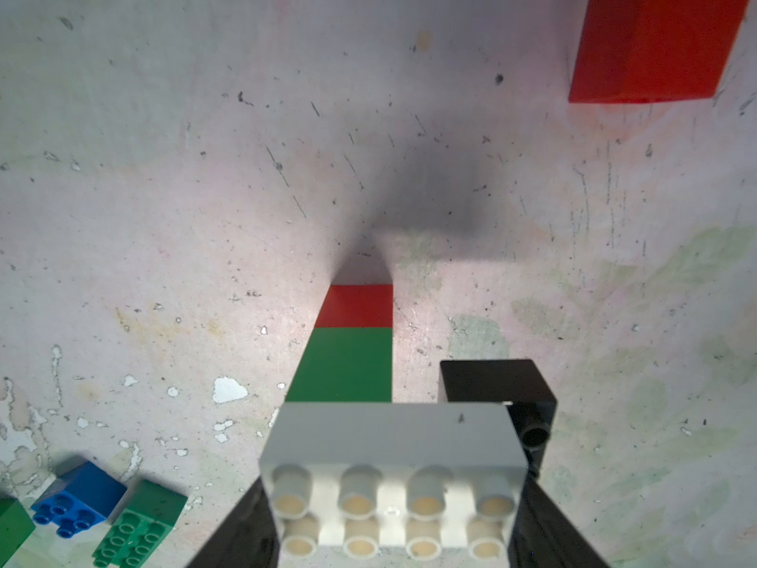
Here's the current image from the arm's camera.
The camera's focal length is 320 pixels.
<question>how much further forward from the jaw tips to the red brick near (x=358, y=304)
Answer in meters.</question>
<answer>Still 0.066 meters.</answer>
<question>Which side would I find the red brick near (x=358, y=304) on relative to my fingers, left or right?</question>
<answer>Left, judging by the image.</answer>
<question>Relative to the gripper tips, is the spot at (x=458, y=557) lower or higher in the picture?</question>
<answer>In the picture, the spot at (x=458, y=557) appears lower than the gripper tips.</answer>
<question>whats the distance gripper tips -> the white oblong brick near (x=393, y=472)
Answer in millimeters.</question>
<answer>The fingertips are 33 millimeters from the white oblong brick near (x=393, y=472).</answer>
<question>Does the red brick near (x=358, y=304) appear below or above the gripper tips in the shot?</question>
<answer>In the shot, the red brick near (x=358, y=304) is above the gripper tips.</answer>
